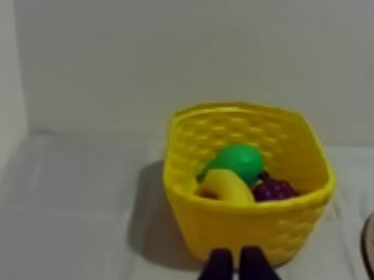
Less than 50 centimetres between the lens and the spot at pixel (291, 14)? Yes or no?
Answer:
no
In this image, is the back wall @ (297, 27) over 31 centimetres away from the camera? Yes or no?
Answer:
yes
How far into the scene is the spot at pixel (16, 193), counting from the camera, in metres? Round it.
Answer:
approximately 0.60 metres
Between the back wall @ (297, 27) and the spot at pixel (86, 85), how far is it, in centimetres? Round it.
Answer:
approximately 36 centimetres
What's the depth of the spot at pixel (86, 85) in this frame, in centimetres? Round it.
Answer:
approximately 71 centimetres
